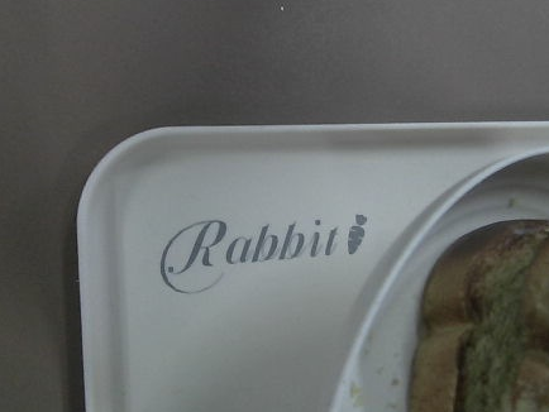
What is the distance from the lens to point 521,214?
209mm

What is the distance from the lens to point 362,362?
0.600ft

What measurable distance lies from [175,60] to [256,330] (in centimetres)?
11.2

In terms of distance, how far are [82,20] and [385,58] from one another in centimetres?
12.8

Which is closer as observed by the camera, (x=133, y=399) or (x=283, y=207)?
(x=133, y=399)

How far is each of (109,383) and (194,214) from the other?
7.0 cm

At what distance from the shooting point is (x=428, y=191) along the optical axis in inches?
10.40

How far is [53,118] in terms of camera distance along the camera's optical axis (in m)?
0.214

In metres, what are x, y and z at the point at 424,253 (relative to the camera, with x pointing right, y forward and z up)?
(0.049, 0.194, -0.016)

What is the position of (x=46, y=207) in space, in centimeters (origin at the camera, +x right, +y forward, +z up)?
(-8.3, 21.3, -0.1)

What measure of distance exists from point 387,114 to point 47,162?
5.61 inches

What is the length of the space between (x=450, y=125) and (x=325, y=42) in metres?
0.066

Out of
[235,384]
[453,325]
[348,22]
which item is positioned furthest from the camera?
[348,22]

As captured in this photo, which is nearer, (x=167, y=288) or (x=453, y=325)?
(x=453, y=325)

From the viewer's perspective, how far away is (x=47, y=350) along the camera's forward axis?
0.696 feet

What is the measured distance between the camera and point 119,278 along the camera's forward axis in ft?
0.717

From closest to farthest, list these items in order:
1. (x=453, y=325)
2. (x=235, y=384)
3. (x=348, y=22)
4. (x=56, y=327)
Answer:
1. (x=453, y=325)
2. (x=56, y=327)
3. (x=235, y=384)
4. (x=348, y=22)

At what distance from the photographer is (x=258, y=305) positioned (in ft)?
0.780

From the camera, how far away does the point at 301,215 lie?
24.4cm

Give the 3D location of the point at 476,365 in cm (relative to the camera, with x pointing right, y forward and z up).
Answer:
(5.9, 17.3, -4.7)

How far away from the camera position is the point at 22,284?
21.0 cm

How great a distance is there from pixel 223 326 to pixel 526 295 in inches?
4.54
